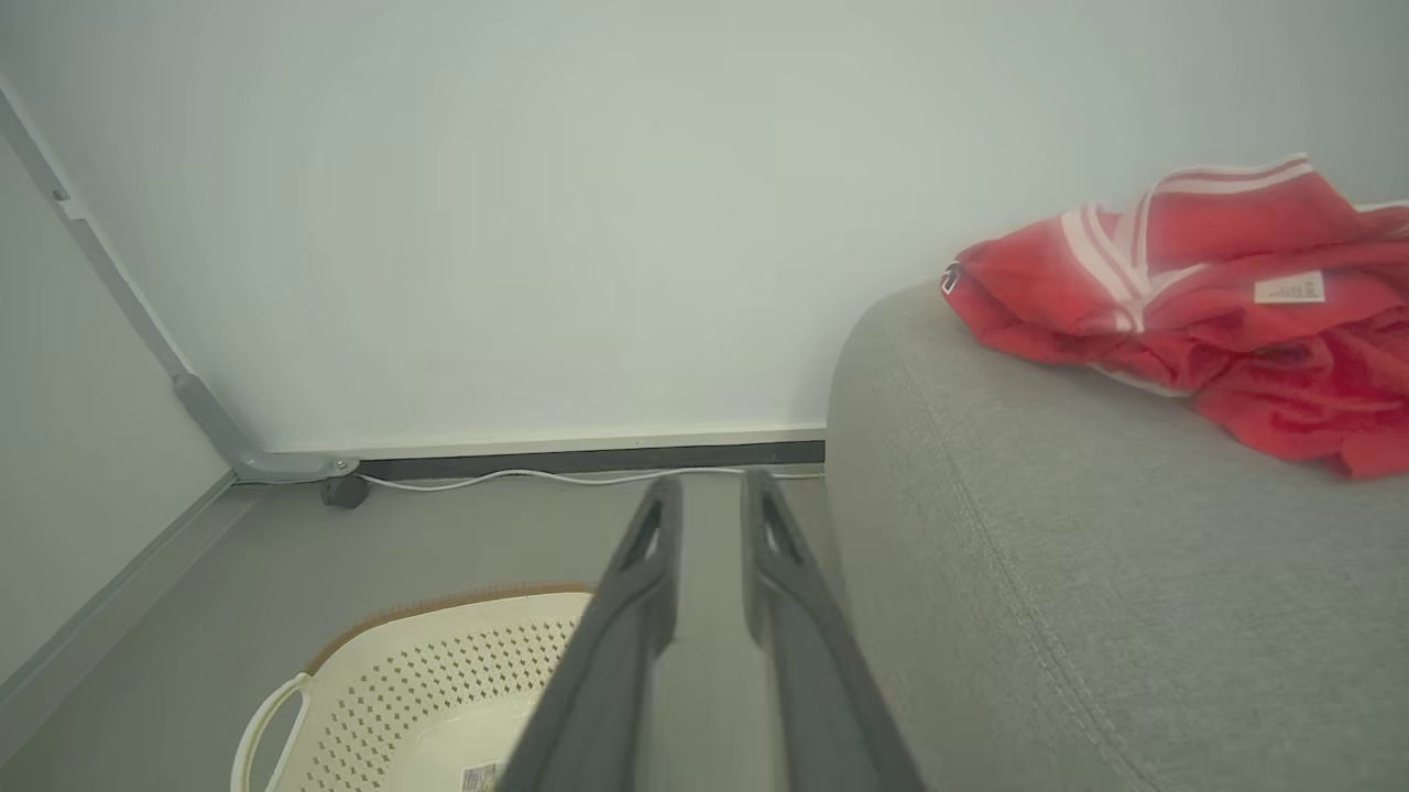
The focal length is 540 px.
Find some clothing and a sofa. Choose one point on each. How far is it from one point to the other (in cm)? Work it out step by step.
Clothing: pixel (1211, 286), depth ≈ 24.8 cm
Sofa: pixel (1101, 604), depth ≈ 22.3 cm
Difference in the image plane ≈ 16.2 cm
Depth difference = 24.8 - 22.3 = 2.5 cm
Distance = sqrt(difference in the image plane^2 + depth difference^2) = sqrt(16.2^2 + 2.5^2) = 16.4 cm
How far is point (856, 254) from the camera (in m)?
0.68
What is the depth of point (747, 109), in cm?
58.6
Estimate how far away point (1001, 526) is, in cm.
27.6
